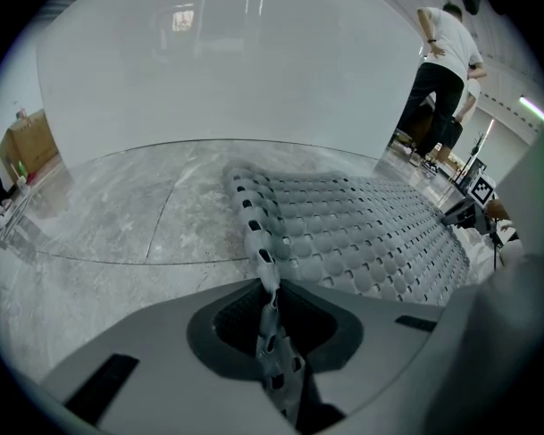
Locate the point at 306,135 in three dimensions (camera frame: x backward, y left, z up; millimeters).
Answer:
(-372, -109, 254)

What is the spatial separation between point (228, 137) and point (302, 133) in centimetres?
22.1

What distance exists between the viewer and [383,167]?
1.384 feet

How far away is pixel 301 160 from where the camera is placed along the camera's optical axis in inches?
11.79

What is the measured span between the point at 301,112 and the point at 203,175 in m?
0.318

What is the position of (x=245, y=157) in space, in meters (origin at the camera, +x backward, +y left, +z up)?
(-0.271, 0.057, 0.128)

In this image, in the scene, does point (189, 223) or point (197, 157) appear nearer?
point (189, 223)

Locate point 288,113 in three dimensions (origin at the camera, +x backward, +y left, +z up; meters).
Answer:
(-0.317, -0.048, 0.287)

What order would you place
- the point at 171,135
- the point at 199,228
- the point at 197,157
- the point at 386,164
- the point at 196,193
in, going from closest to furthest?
the point at 199,228
the point at 196,193
the point at 197,157
the point at 171,135
the point at 386,164

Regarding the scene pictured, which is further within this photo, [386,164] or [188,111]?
[386,164]

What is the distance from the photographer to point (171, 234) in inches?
5.38

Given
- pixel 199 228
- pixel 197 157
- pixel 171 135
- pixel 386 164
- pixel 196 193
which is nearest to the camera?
pixel 199 228

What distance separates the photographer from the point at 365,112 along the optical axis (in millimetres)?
323

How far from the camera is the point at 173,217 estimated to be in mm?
152

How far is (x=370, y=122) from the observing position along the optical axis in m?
0.353

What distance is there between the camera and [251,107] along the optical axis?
289mm

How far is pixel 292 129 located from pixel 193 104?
280 mm

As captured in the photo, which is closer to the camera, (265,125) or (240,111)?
(240,111)

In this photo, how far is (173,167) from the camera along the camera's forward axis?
8.73 inches

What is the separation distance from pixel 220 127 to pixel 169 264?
356 mm

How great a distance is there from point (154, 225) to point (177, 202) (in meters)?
0.046

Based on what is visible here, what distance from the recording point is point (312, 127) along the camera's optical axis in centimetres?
35.4

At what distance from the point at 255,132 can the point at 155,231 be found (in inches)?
13.68
